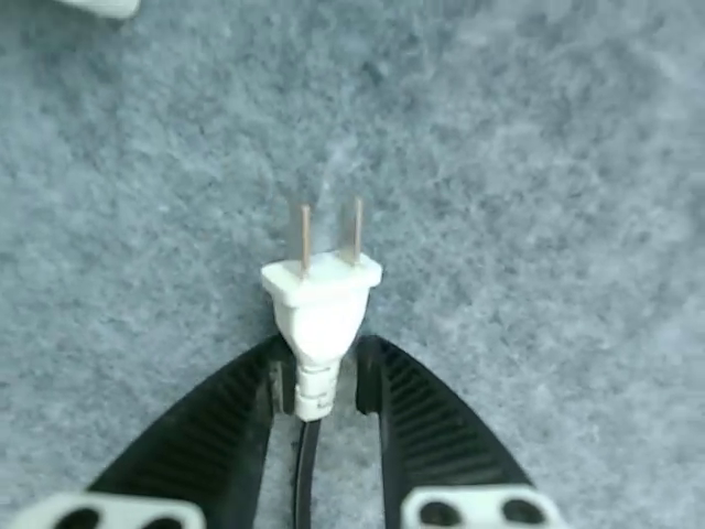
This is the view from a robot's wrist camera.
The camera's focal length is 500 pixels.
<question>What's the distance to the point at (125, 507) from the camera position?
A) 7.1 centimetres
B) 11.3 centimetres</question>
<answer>A) 7.1 centimetres</answer>
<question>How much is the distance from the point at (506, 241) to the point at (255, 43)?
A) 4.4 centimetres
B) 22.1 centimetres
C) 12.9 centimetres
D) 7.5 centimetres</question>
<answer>D) 7.5 centimetres</answer>
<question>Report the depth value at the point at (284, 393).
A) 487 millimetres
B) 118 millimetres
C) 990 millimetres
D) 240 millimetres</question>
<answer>B) 118 millimetres</answer>
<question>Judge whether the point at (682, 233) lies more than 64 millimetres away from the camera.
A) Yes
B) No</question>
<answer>A) Yes</answer>
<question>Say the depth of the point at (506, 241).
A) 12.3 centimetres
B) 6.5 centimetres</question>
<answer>A) 12.3 centimetres</answer>
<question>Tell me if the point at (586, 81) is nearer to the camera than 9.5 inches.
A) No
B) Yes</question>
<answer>B) Yes</answer>
